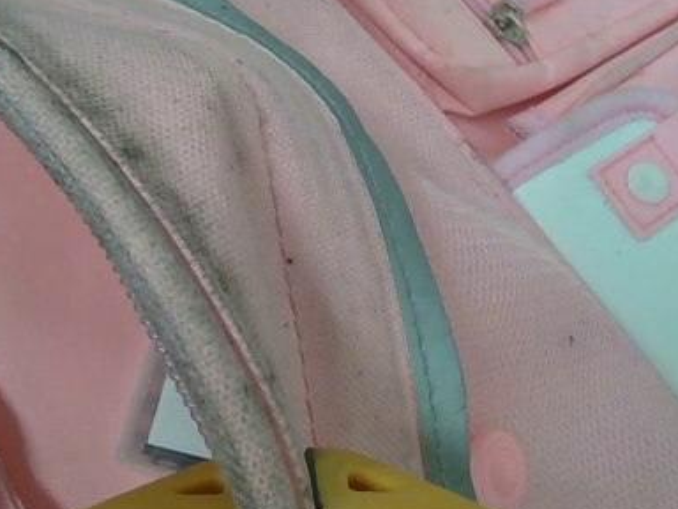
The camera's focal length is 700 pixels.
Q: Where along the depth axis is pixel (602, 375), counting from the camera?
A: Roughly 18.4 cm from the viewpoint.
Q: What's the length of the vector from pixel (451, 463) to pixel (428, 260)?
A: Looks like 5.0 cm.
Q: How far does pixel (16, 75) sit from pixel (414, 214)?
A: Roughly 12.6 cm in a straight line.
Q: For my depth test, please say which of pixel (414, 214) and pixel (451, 463) is the farther object.
A: It would be pixel (414, 214).
Q: How far off is pixel (428, 260) from whoever took this picture?
A: Close to 18.1 cm.
Q: Would you say pixel (433, 214) lies more than 7.9 cm from where the camera is? Yes or no?
A: Yes
Q: I need the depth offset of pixel (467, 230) relative to pixel (16, 75), please.
A: About 11.3 cm.
